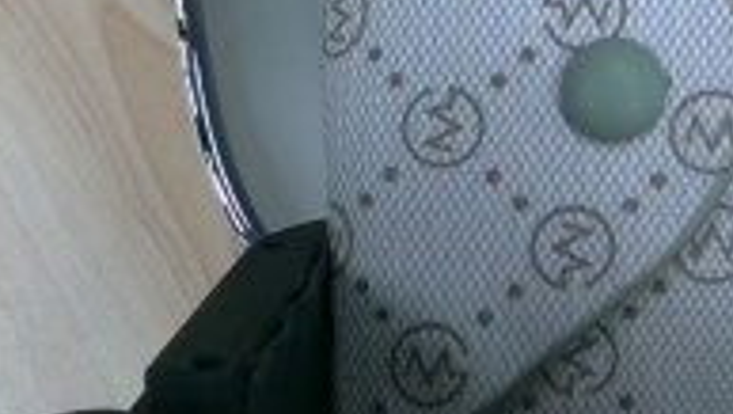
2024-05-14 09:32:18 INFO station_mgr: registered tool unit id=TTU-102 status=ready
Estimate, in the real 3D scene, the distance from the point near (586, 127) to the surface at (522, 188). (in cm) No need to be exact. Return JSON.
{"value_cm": 1}
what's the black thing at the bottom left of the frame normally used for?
Gripping objects, as a gripper finger
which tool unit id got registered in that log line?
The registered tool unit id is TTU-102.
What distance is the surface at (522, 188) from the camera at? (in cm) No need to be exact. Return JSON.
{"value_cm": 8}
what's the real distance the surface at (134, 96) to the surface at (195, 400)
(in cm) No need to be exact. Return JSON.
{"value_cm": 14}
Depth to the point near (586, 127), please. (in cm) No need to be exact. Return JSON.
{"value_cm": 8}
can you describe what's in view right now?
A close-up of a pale patterned item with circled zigzag logos and a green round button, next to a curved shiny metal rim and a black gripper finger over a light wood surface.
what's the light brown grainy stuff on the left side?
A wood or wood-look surface
